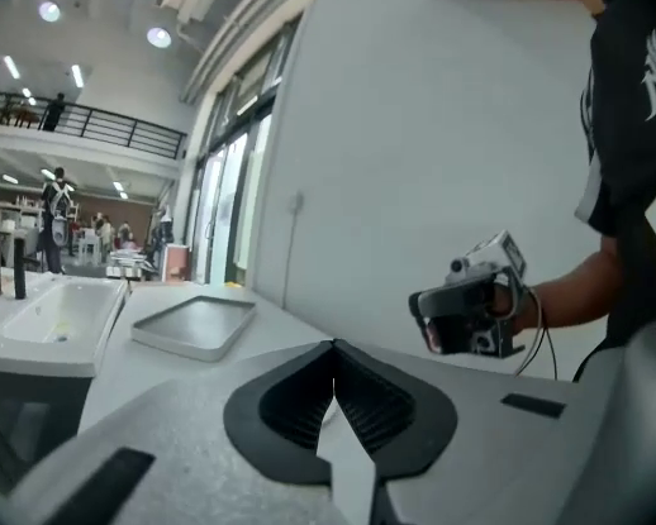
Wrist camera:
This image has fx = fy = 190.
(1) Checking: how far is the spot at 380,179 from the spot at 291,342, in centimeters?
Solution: 65.0 centimeters
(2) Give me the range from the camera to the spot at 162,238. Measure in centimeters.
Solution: 289.6 centimeters
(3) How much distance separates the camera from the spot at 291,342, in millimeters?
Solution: 558 millimeters
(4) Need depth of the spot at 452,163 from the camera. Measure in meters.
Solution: 0.516 meters
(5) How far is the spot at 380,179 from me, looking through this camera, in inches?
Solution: 26.6 inches
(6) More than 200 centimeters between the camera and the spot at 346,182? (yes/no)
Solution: no
